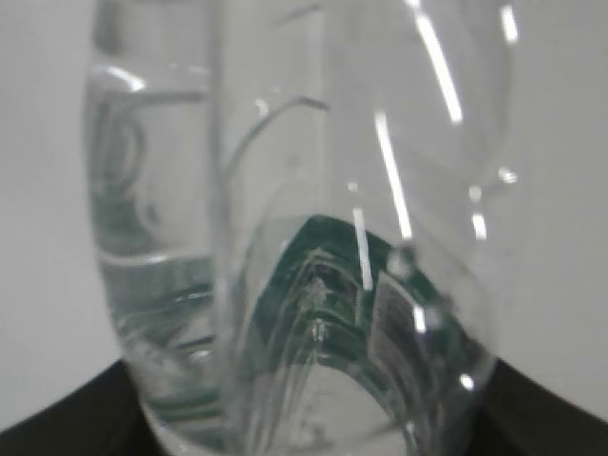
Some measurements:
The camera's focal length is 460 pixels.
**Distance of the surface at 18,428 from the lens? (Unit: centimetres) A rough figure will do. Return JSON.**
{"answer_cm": 7}

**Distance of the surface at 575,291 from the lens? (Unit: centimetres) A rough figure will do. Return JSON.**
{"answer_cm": 29}

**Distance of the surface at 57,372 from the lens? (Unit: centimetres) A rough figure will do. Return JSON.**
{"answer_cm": 36}

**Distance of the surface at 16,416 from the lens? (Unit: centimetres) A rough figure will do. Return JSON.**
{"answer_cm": 33}

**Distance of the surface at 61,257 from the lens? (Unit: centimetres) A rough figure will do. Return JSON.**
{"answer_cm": 36}

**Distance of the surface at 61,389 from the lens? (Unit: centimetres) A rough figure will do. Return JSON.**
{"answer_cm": 37}

